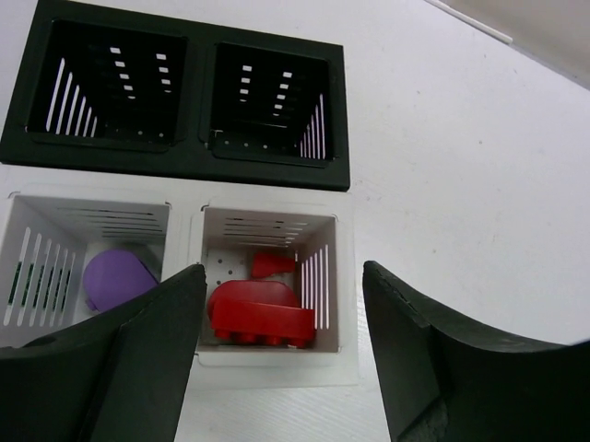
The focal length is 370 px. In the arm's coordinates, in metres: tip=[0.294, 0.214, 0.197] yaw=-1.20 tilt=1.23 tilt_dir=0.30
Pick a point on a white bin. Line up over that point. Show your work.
White bin: at (277, 364)
Spot straight below the gripper: (259, 300)
Gap right in the picture ≈ 0.005 m
Gap up in the picture ≈ -0.036 m
Picture right, in the arm's axes = (cos(yaw), sin(yaw)) = (cos(-1.20), sin(-1.20)) = (0.362, -0.932)
Picture up, in the arm's axes = (-sin(yaw), cos(yaw)) = (0.932, 0.362)
Move = gap right × picture right + gap up × picture up = 0.005 × (0.362, -0.932) + (-0.036) × (0.932, 0.362) = (-0.032, -0.018) m
Target = tip + move = (0.294, 0.214) + (-0.032, -0.018) = (0.262, 0.196) m
Length of the move = √((-0.032)² + (-0.018)²) = 0.037 m
Lined up to begin with (within 0.02 m)? 0.037 ≥ 0.02, so no
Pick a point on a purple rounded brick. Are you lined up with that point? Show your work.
Purple rounded brick: at (115, 276)
Spot straight below the gripper: (259, 300)
Gap right in the picture ≈ -0.094 m
Gap up in the picture ≈ 0.017 m
Picture right, in the arm's axes = (cos(yaw), sin(yaw)) = (cos(-1.20), sin(-1.20)) = (0.362, -0.932)
Picture up, in the arm's axes = (-sin(yaw), cos(yaw)) = (0.932, 0.362)
Move = gap right × picture right + gap up × picture up = -0.094 × (0.362, -0.932) + 0.017 × (0.932, 0.362) = (-0.018, 0.094) m
Target = tip + move = (0.294, 0.214) + (-0.018, 0.094) = (0.276, 0.308) m
Length of the move = √((-0.018)² + 0.094²) = 0.096 m
Lined up (within 0.02 m)? 0.096 ≥ 0.02, so no
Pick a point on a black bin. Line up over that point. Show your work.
Black bin: at (184, 166)
Spot straight below the gripper: (259, 300)
Gap right in the picture ≈ -0.048 m
Gap up in the picture ≈ 0.066 m
Picture right, in the arm's axes = (cos(yaw), sin(yaw)) = (cos(-1.20), sin(-1.20)) = (0.362, -0.932)
Picture up, in the arm's axes = (-sin(yaw), cos(yaw)) = (0.932, 0.362)
Move = gap right × picture right + gap up × picture up = -0.048 × (0.362, -0.932) + 0.066 × (0.932, 0.362) = (0.044, 0.069) m
Target = tip + move = (0.294, 0.214) + (0.044, 0.069) = (0.338, 0.283) m
Length of the move = √(0.044² + 0.069²) = 0.082 m
Lined up to begin with (within 0.02 m)? 0.082 ≥ 0.02, so no
